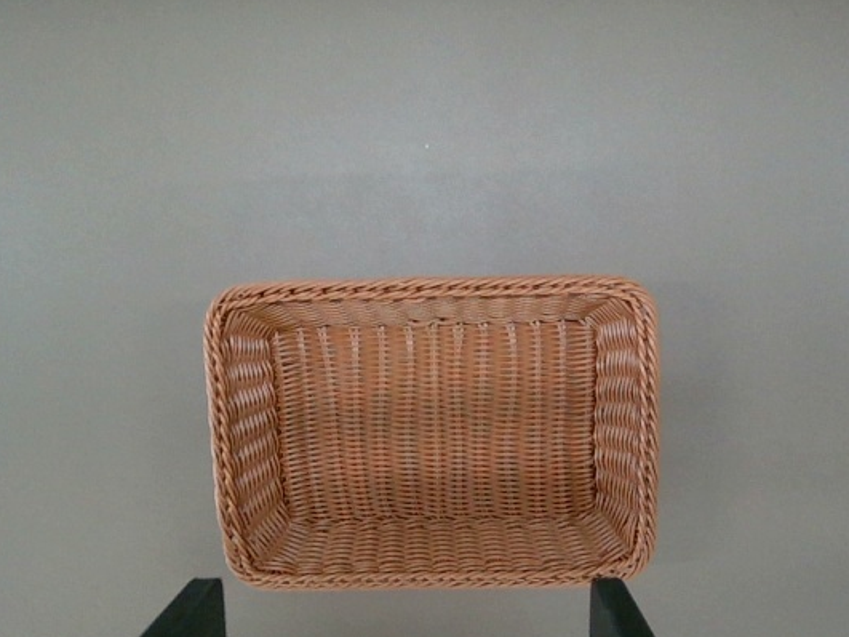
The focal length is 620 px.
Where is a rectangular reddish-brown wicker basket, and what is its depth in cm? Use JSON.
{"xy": [419, 431], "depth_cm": 53.4}
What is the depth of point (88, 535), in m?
0.56
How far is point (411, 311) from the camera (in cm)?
50.6
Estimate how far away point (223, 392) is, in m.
0.47
